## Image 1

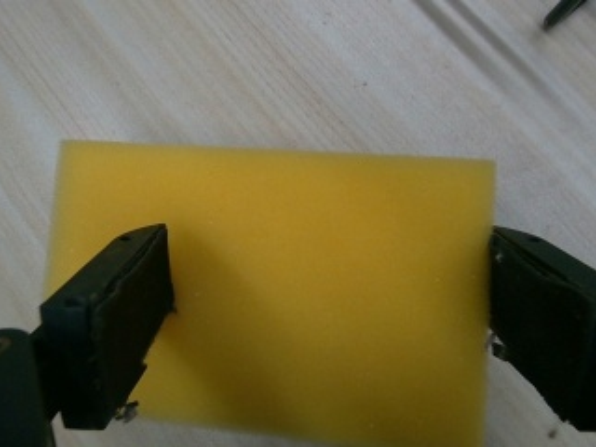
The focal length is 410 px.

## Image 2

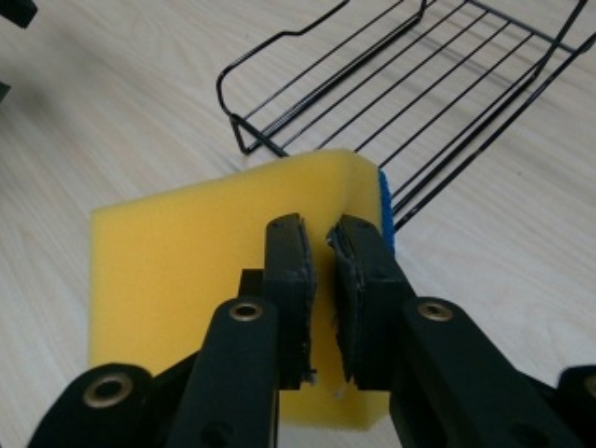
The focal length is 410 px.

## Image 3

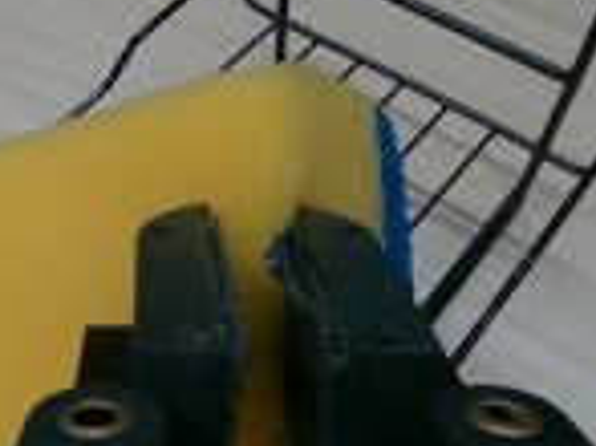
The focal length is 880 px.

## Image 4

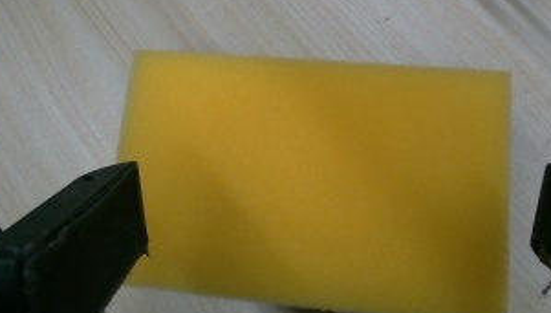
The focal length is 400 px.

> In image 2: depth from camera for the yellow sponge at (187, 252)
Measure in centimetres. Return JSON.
{"value_cm": 14.5}
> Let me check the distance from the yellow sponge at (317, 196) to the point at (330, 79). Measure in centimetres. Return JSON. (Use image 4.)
{"value_cm": 3.5}
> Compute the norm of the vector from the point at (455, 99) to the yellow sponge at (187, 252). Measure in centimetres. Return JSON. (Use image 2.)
{"value_cm": 24.0}
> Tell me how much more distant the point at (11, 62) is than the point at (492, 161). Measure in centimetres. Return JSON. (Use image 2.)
{"value_cm": 8.5}
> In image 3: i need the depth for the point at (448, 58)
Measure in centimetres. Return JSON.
{"value_cm": 37.5}
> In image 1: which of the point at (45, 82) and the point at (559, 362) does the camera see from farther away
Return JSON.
{"value": "point at (45, 82)"}
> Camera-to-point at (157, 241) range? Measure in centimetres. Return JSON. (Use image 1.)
{"value_cm": 8.6}
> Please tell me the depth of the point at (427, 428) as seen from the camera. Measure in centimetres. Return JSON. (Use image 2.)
{"value_cm": 6.5}
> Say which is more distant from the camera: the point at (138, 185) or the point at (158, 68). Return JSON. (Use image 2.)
{"value": "point at (158, 68)"}
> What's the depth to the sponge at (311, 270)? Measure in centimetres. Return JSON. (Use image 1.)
{"value_cm": 9.1}
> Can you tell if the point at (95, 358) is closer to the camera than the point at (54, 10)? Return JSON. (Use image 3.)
{"value": true}
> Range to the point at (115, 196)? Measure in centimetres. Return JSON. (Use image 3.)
{"value_cm": 12.8}
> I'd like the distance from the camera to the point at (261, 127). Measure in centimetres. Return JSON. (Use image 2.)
{"value_cm": 30.0}
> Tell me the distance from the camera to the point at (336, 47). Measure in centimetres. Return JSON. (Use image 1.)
{"value_cm": 13.6}
